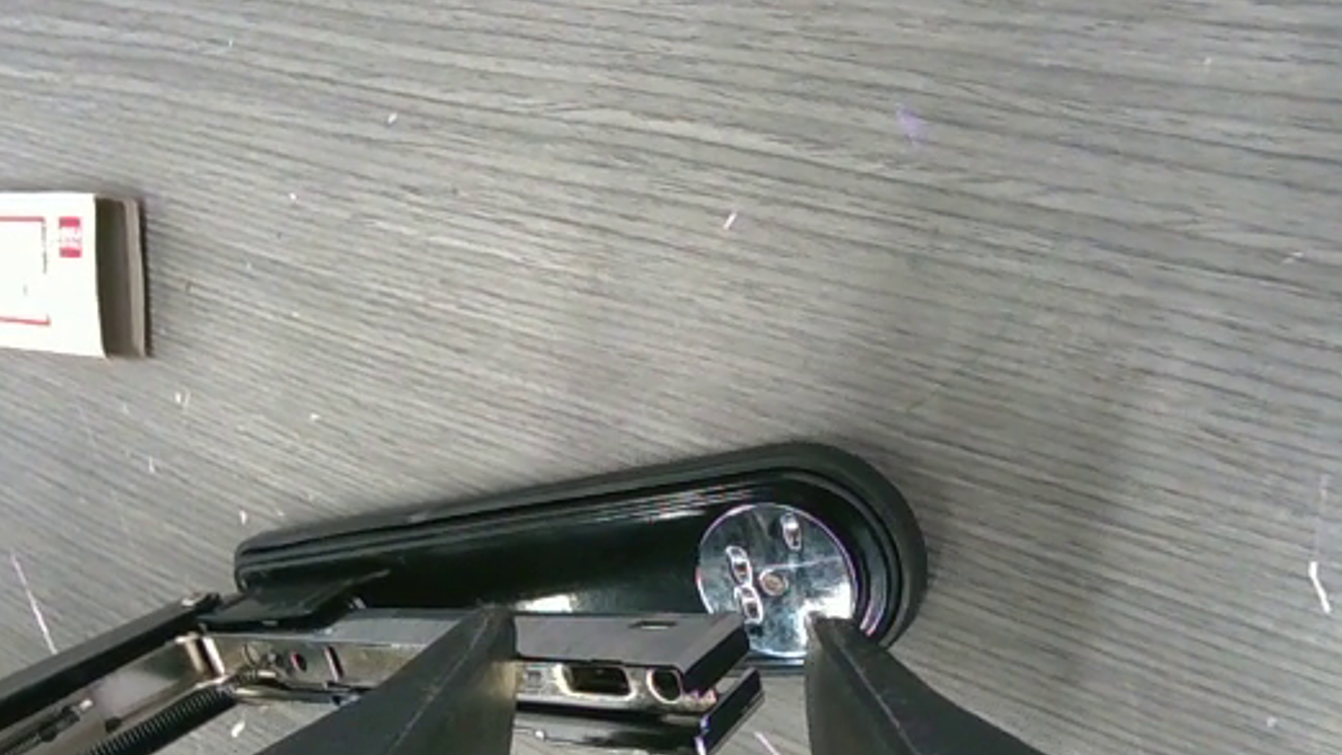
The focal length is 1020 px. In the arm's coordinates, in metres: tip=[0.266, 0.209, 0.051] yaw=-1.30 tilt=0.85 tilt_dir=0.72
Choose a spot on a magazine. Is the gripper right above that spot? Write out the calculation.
Magazine: pixel (627, 660)
Spot straight below the gripper: (692, 622)
Offset right in the picture ≈ -0.008 m
Offset up in the picture ≈ -0.005 m
Picture right, in the arm's axes = (cos(yaw), sin(yaw)) = (cos(-1.30), sin(-1.30)) = (0.267, -0.964)
Picture up, in the arm's axes = (-sin(yaw), cos(yaw)) = (0.964, 0.267)
Move = offset right · picture right + offset up · picture up = -0.008 · (0.267, -0.964) + (-0.005) · (0.964, 0.267) = (-0.007, 0.006) m
Target = tip + move = (0.266, 0.209) + (-0.007, 0.006) = (0.259, 0.215) m
Distance to move = √((-0.007)² + 0.006²) = 0.009 m
Lined up (within 0.02 m)? 0.009 < 0.02, so yes
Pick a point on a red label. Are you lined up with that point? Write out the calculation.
Red label: pixel (14, 274)
Spot straight below the gripper: (692, 622)
Offset right in the picture ≈ -0.197 m
Offset up in the picture ≈ 0.066 m
Picture right, in the arm's axes = (cos(yaw), sin(yaw)) = (cos(-1.30), sin(-1.30)) = (0.267, -0.964)
Picture up, in the arm's axes = (-sin(yaw), cos(yaw)) = (0.964, 0.267)
Move = offset right · picture right + offset up · picture up = -0.197 · (0.267, -0.964) + 0.066 · (0.964, 0.267) = (0.011, 0.208) m
Target = tip + move = (0.266, 0.209) + (0.011, 0.208) = (0.277, 0.417) m
Distance to move = √(0.011² + 0.208²) = 0.208 m
Lined up (within 0.02 m)? 0.208 ≥ 0.02, so no
